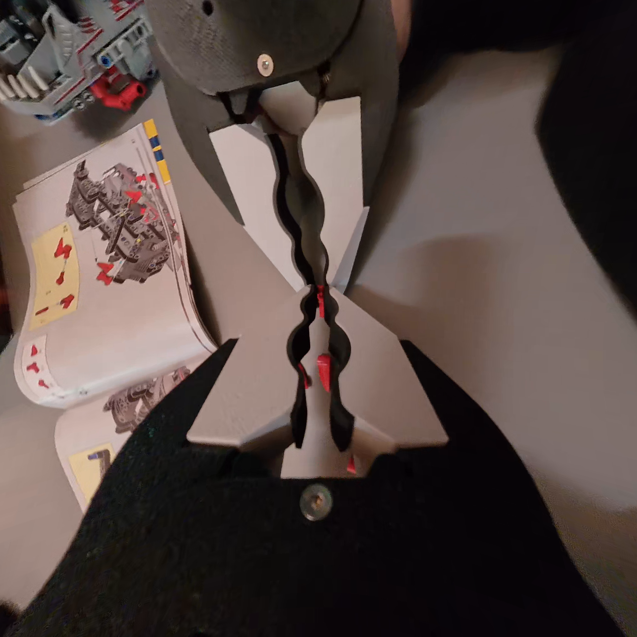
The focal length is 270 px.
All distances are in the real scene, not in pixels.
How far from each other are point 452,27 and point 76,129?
288 millimetres

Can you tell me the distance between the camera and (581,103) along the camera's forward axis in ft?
0.461

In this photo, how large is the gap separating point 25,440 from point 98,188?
0.201m

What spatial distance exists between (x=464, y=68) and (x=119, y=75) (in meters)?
0.246

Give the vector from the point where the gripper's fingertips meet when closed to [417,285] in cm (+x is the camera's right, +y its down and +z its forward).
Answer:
(6.2, -0.6, 1.5)

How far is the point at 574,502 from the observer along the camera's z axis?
0.144 meters

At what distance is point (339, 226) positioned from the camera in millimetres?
131

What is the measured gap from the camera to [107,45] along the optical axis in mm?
177

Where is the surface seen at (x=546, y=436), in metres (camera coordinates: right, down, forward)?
(0.127, 0.065, 0.149)

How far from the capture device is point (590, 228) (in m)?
0.150

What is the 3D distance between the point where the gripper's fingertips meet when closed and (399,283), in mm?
54

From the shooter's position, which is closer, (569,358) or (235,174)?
(235,174)

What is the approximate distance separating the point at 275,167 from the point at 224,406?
10.3 centimetres

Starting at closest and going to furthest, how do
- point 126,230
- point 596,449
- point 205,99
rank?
1. point 205,99
2. point 596,449
3. point 126,230

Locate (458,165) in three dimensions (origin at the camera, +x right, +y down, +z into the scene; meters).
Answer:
(0.089, -0.097, 0.169)

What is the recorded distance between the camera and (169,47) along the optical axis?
0.096 meters

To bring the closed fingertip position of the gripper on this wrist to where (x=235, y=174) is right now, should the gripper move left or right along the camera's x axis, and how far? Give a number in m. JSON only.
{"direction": "left", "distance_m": 0.038}

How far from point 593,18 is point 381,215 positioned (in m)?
0.136

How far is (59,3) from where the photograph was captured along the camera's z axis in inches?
6.02

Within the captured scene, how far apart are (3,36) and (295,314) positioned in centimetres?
26.7

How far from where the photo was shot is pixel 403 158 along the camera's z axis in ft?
0.576

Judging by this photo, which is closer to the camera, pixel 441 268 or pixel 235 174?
pixel 235 174

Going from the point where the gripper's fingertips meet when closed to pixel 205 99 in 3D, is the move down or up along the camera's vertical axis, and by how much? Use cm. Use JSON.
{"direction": "up", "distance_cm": 7.4}

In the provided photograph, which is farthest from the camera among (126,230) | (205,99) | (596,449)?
(126,230)

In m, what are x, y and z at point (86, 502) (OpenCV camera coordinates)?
(-0.159, 0.126, 0.184)

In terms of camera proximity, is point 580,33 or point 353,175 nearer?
point 353,175

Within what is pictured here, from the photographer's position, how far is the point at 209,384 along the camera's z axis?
79 mm
